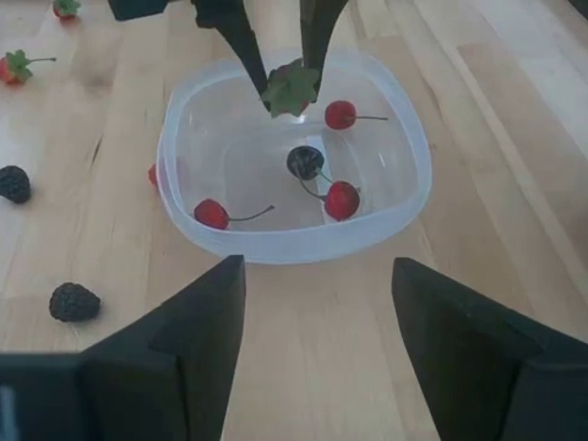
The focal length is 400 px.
Which way in the image, up or down, should the robot move the red cherry at pixel (342, 116) to put it at the red berry at pixel (342, 201)? Down
which way do i move the gripper sideways to line up with the red berry at pixel (342, 201)? Right
In the photo, does the red cherry at pixel (342, 116) need to be moved right or left to come in line with the stationary gripper? Left
Would the fingertips stop short of the red berry at pixel (342, 201) with the gripper advancing 12 cm? (yes/no) Yes
Would the gripper fingertips overshoot the red cherry at pixel (342, 116) given a forward move of 44 cm? (yes/no) Yes
